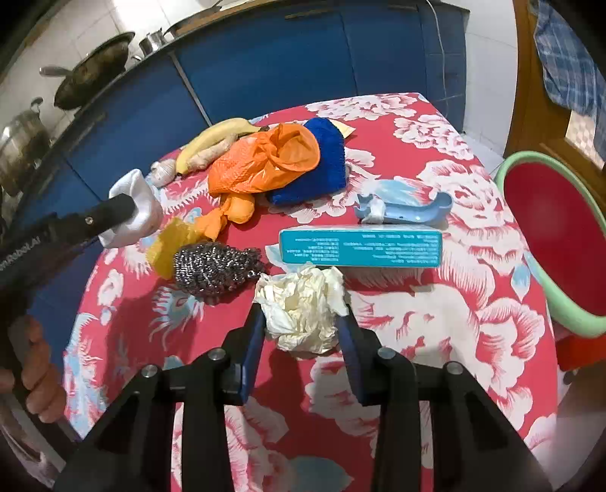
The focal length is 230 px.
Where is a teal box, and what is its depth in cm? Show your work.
Pixel: (396, 246)
Opposite edges: (360, 225), (360, 266)
Size in pixels = 266 - 225 = 41 px
Real size ≈ 2.1 cm
Distance from the camera = focal length × real size / size in pixels = 230 × 2.1 / 41 = 11.8 cm
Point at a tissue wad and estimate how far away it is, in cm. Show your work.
Pixel: (302, 303)
Opposite edges: (265, 317), (345, 305)
Size in pixels = √((345 - 265)² + (317 - 305)²) = 81 px
Real size ≈ 4.0 cm
Distance from the camera = focal length × real size / size in pixels = 230 × 4.0 / 81 = 11.4 cm
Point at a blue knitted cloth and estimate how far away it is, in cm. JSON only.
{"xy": [325, 180], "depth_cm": 19.4}
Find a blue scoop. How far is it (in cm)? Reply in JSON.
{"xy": [436, 210], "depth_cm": 14.5}
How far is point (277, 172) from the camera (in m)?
0.178
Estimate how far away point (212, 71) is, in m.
0.412
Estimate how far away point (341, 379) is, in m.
0.120
